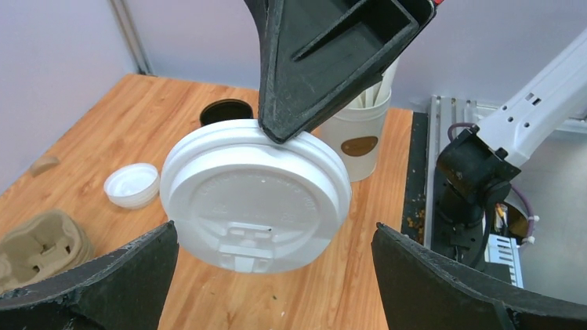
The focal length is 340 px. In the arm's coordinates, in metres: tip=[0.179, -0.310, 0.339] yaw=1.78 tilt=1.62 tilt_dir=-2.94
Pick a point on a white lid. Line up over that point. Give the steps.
White lid: at (254, 194)
Where the gripper would land: (274, 231)
Offset right in the picture ≈ -0.006 m
Offset up in the picture ≈ 0.002 m
Picture right, in the arm's axes = (cos(yaw), sin(yaw)) = (cos(1.78), sin(1.78)) = (-0.208, 0.978)
Picture up, in the arm's axes = (-sin(yaw), cos(yaw)) = (-0.978, -0.208)
Move = offset right × picture right + offset up × picture up = -0.006 × (-0.208, 0.978) + 0.002 × (-0.978, -0.208) = (-0.001, -0.006) m
Goal = tip + move = (0.179, -0.310) + (-0.001, -0.006) = (0.178, -0.316) m
Length of the move = √((-0.001)² + (-0.006)²) = 0.006 m
Already lined up (within 0.02 m)? 0.006 < 0.02, so yes
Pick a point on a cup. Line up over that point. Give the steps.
Cup: at (351, 131)
Where the gripper would land: (274, 231)
Offset right in the picture ≈ 0.093 m
Offset up in the picture ≈ 0.318 m
Picture right, in the arm's axes = (cos(yaw), sin(yaw)) = (cos(1.78), sin(1.78)) = (-0.208, 0.978)
Picture up, in the arm's axes = (-sin(yaw), cos(yaw)) = (-0.978, -0.208)
Move = offset right × picture right + offset up × picture up = 0.093 × (-0.208, 0.978) + 0.318 × (-0.978, -0.208) = (-0.330, 0.025) m
Goal = tip + move = (0.179, -0.310) + (-0.330, 0.025) = (-0.151, -0.285) m
Length of the move = √((-0.330)² + 0.025²) = 0.331 m
Already lined up (within 0.02 m)? 0.331 ≥ 0.02, so no
